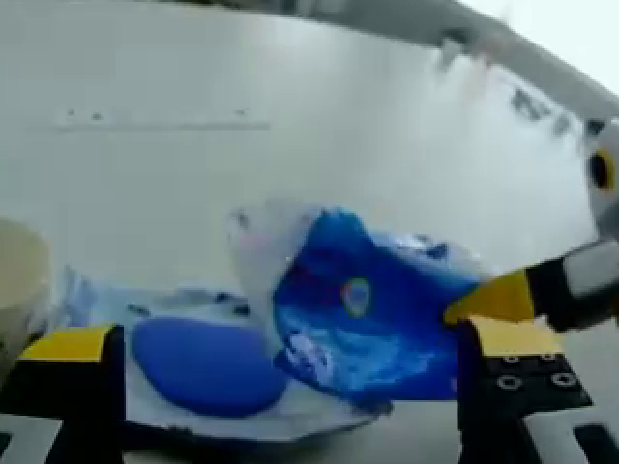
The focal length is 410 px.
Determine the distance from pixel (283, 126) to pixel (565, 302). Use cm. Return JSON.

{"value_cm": 45.9}

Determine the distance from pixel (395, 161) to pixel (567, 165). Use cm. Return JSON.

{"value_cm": 60.6}

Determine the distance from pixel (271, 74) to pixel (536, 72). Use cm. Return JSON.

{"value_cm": 207.8}

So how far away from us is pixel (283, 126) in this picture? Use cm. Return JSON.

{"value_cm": 55.9}

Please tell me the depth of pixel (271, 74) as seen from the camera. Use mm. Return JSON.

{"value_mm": 692}

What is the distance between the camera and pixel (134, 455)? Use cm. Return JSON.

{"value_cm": 20.3}

